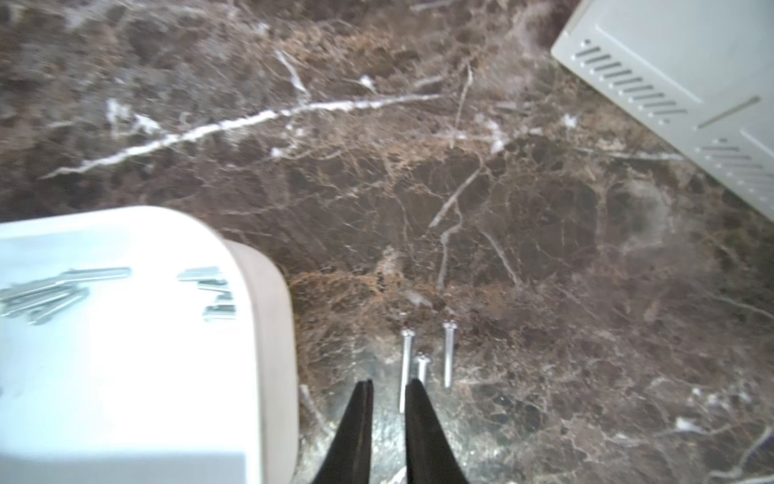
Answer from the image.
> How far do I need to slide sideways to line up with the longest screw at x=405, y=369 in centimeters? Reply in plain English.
Lining my fingers up with the longest screw at x=405, y=369 takes a sideways move of 1.2 cm right.
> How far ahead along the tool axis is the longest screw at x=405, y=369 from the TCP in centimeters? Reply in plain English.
For the fingertips to be even with the longest screw at x=405, y=369, the arm must advance 4.7 cm.
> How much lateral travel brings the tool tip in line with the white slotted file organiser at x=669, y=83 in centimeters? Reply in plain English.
The side-to-side move that centers the gripper on the white slotted file organiser at x=669, y=83 is 13.8 cm right.
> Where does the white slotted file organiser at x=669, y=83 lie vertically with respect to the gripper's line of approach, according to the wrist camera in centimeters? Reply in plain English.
The up/down offset of the white slotted file organiser at x=669, y=83 from the tool axis, in the end effector's frame, is 9.4 cm up.
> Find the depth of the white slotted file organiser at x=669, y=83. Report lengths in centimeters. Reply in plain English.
The camera sees the white slotted file organiser at x=669, y=83 at a depth of 13.2 cm.
